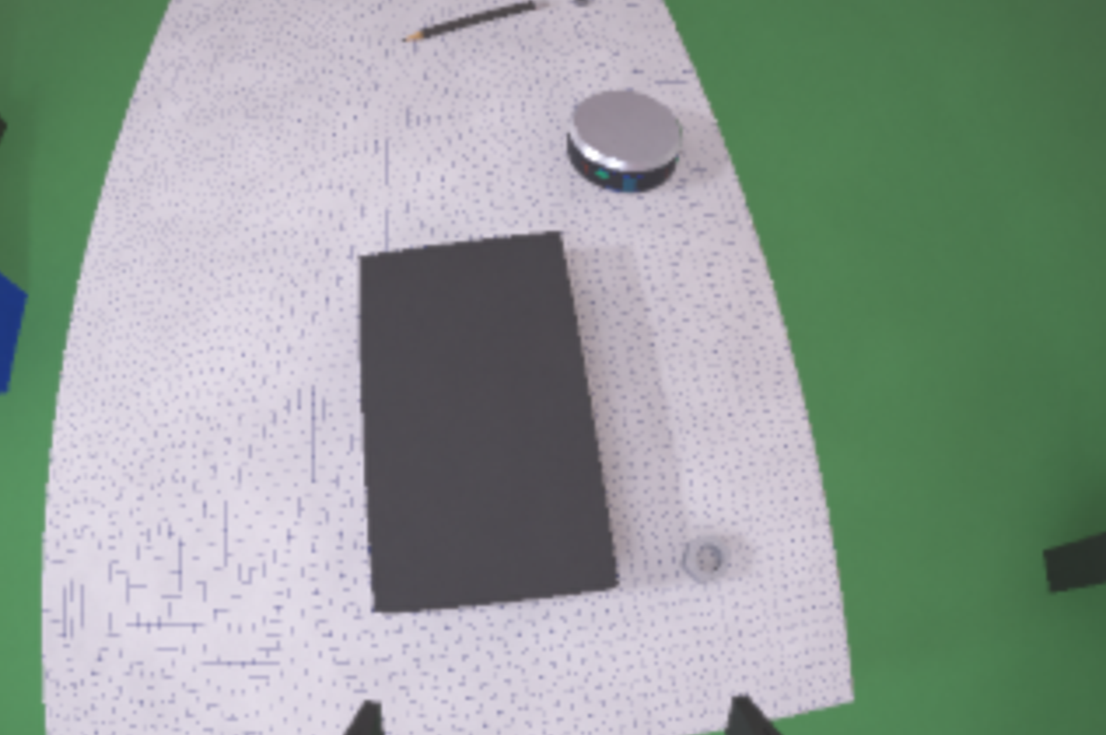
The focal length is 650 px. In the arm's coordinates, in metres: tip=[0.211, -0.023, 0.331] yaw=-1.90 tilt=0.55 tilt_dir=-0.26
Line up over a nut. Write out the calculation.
Nut: at (719, 551)
Going straight down, the gripper lands at: (538, 661)
Error right in the picture ≈ 0.106 m
Error up in the picture ≈ 0.062 m
Picture right, in the arm's axes = (cos(yaw), sin(yaw)) = (cos(-1.90), sin(-1.90)) = (-0.323, -0.946)
Picture up, in the arm's axes = (-sin(yaw), cos(yaw)) = (0.946, -0.323)
Move = error right · picture right + error up · picture up = 0.106 · (-0.323, -0.946) + 0.062 · (0.946, -0.323) = (0.024, -0.120) m
Target = tip + move = (0.211, -0.023) + (0.024, -0.120) = (0.235, -0.143) m
Distance to move = √(0.024² + (-0.120)²) = 0.122 m
Lined up before moving (within 0.02 m)? 0.122 ≥ 0.02, so no
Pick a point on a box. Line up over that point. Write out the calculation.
Box: at (477, 428)
Going straight down, the gripper lands at: (538, 661)
Error right in the picture ≈ -0.034 m
Error up in the picture ≈ 0.128 m
Picture right, in the arm's axes = (cos(yaw), sin(yaw)) = (cos(-1.90), sin(-1.90)) = (-0.323, -0.946)
Picture up, in the arm's axes = (-sin(yaw), cos(yaw)) = (0.946, -0.323)
Move = error right · picture right + error up · picture up = -0.034 · (-0.323, -0.946) + 0.128 · (0.946, -0.323) = (0.132, -0.009) m
Target = tip + move = (0.211, -0.023) + (0.132, -0.009) = (0.343, -0.032) m
Distance to move = √(0.132² + (-0.009)²) = 0.132 m
Lined up before moving (within 0.02 m)? 0.132 ≥ 0.02, so no
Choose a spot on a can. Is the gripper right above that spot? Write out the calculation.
Can: at (624, 141)
Going straight down, the gripper lands at: (538, 661)
Error right in the picture ≈ 0.065 m
Error up in the picture ≈ 0.342 m
Picture right, in the arm's axes = (cos(yaw), sin(yaw)) = (cos(-1.90), sin(-1.90)) = (-0.323, -0.946)
Picture up, in the arm's axes = (-sin(yaw), cos(yaw)) = (0.946, -0.323)
Move = error right · picture right + error up · picture up = 0.065 · (-0.323, -0.946) + 0.342 · (0.946, -0.323) = (0.303, -0.172) m
Target = tip + move = (0.211, -0.023) + (0.303, -0.172) = (0.514, -0.195) m
Distance to move = √(0.303² + (-0.172)²) = 0.348 m
Lined up (within 0.02 m)? 0.348 ≥ 0.02, so no
